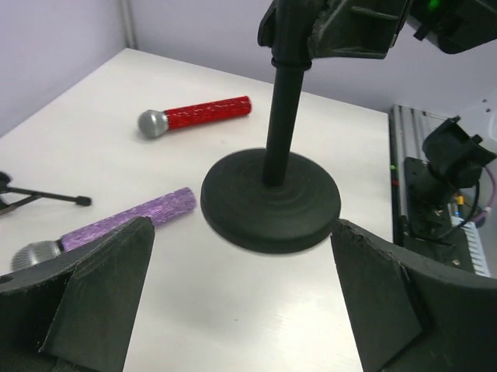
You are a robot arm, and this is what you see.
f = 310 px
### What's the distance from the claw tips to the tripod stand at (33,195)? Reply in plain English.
Measured from the fingertips, the tripod stand at (33,195) is 15.9 inches away.

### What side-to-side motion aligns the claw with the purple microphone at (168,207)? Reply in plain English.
Relative to the jaws, the side-to-side position of the purple microphone at (168,207) is 4.4 inches to the left.

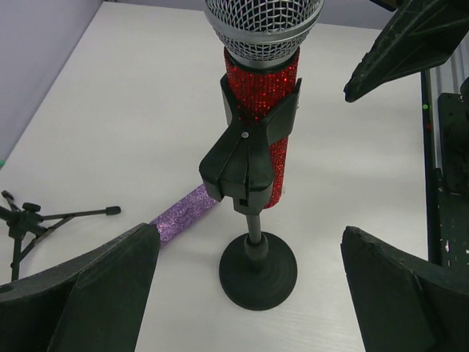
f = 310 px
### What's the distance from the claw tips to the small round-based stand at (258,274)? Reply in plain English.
Measured from the fingertips, the small round-based stand at (258,274) is 11.7 inches away.

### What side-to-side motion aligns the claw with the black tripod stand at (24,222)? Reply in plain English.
Relative to the jaws, the side-to-side position of the black tripod stand at (24,222) is 12.1 inches to the left.

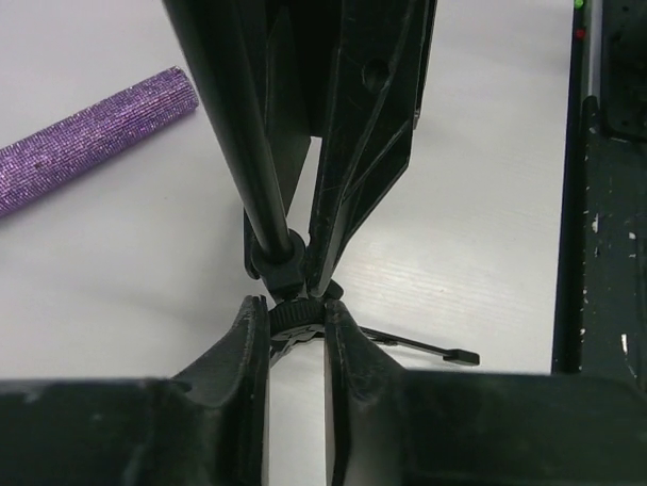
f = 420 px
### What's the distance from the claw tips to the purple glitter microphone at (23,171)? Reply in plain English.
Measured from the fingertips, the purple glitter microphone at (23,171) is 10.3 inches away.

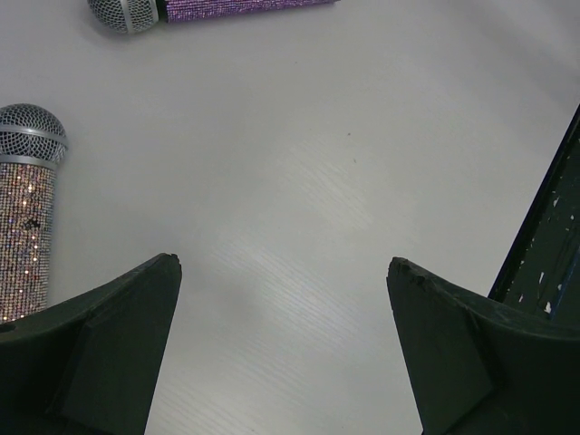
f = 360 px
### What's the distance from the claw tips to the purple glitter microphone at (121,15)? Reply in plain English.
Measured from the fingertips, the purple glitter microphone at (121,15) is 10.5 inches away.

